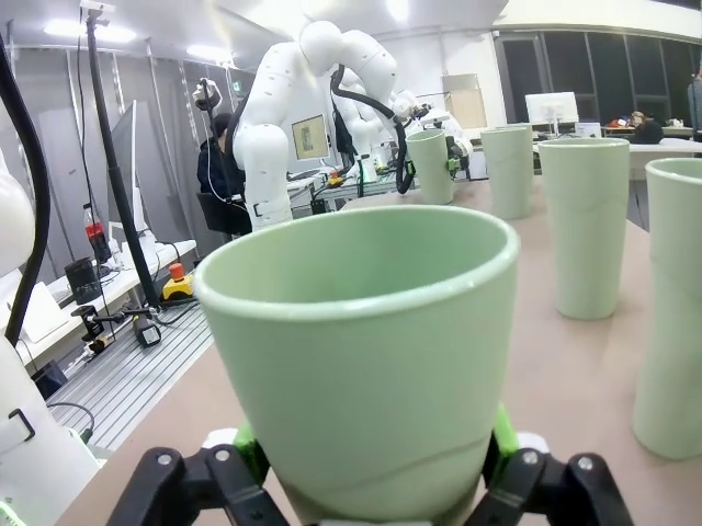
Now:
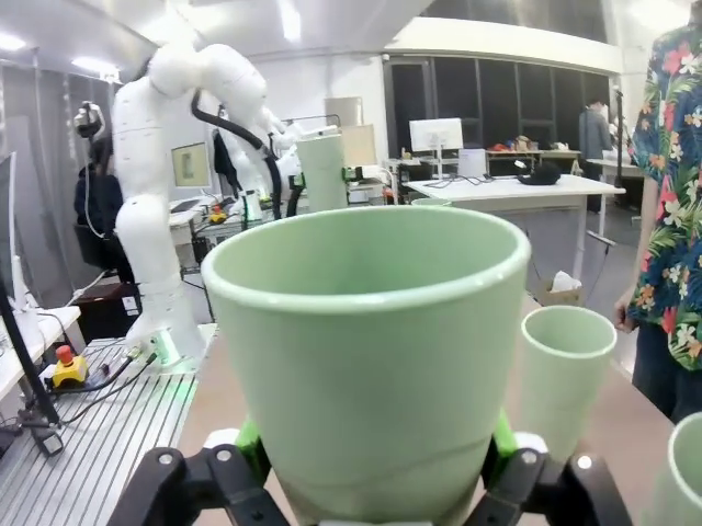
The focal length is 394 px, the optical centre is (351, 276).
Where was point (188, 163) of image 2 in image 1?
[307, 136]
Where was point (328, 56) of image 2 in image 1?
[439, 34]
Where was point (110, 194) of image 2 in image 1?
[231, 164]
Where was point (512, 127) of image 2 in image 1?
[627, 103]
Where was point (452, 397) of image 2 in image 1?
on the gripper
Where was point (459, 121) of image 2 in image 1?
[572, 95]
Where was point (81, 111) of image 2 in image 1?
[198, 87]
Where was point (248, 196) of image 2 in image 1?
[363, 160]
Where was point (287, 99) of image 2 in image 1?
[403, 78]
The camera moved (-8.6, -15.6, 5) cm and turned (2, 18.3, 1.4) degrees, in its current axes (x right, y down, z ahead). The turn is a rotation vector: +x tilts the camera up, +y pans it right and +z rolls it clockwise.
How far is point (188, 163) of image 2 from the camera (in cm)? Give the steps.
Same point in image 1: (307, 136)
Lens distortion: too large to triangulate
Depth by eye ≈ 294.4 cm
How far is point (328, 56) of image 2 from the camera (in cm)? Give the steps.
Same point in image 1: (439, 34)
Lens distortion: too large to triangulate
Depth by eye ≈ 521.6 cm
